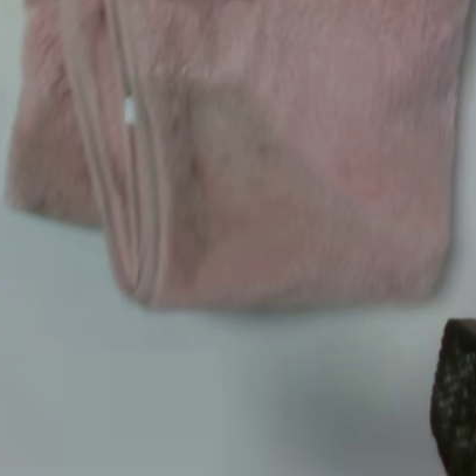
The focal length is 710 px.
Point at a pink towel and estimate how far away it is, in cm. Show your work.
Position in the image: (282, 49)
Edge pixels: (76, 111), (455, 111)
Size in pixels = 455 - 76 = 379 px
Real size ≈ 15.8 cm
Depth = focal length * real size / size in pixels = 710 * 15.8 / 379 = 29.6 cm
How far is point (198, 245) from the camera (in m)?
0.299
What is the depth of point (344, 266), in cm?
27.7
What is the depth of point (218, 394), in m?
0.348
